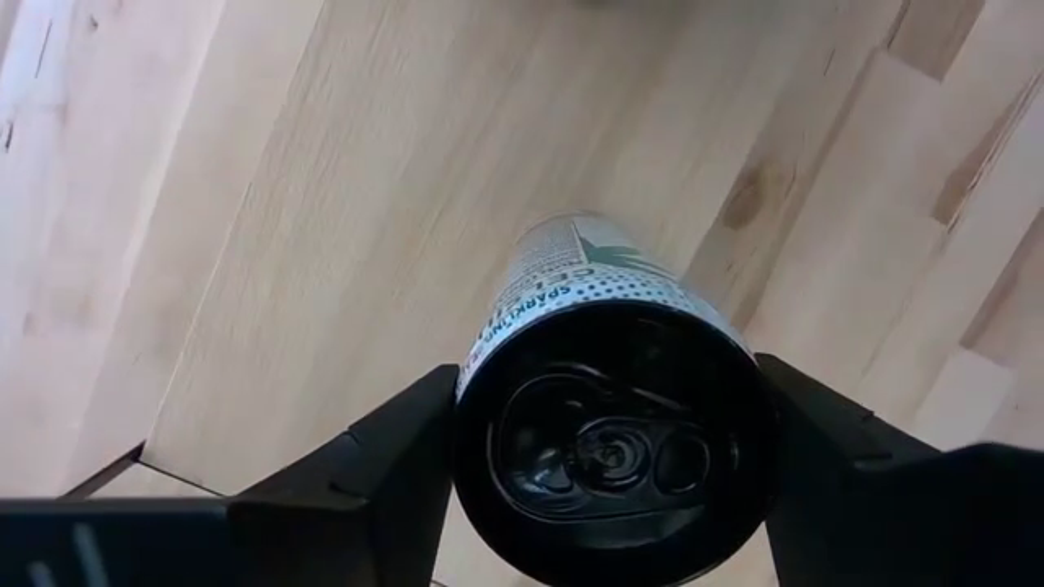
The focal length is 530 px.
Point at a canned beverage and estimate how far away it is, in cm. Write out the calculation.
Position in the image: (614, 442)
Edges: (457, 399), (767, 399)
Size in the image = 767 − 457 = 310 px
Actual size ≈ 5.1 cm
Distance = focal length × actual size ÷ size in the image = 530 × 5.1 ÷ 310 = 8.7 cm
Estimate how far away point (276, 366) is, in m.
0.25
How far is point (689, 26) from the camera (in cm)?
22.9
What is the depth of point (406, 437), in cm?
7.4
